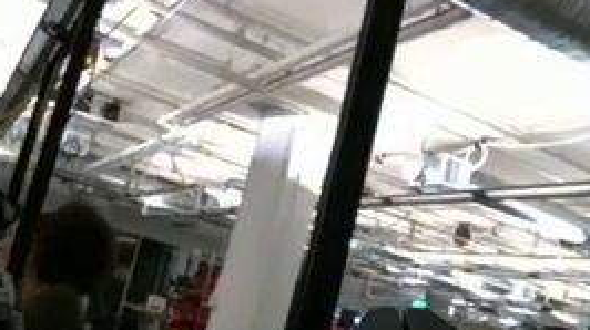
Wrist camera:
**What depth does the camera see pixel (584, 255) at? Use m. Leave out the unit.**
4.963

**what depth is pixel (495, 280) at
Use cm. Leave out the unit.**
521.2

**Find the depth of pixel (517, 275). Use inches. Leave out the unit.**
203.7

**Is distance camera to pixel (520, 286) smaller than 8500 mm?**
yes

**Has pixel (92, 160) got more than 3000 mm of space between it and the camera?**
yes

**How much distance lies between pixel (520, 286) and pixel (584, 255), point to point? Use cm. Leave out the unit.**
51.5

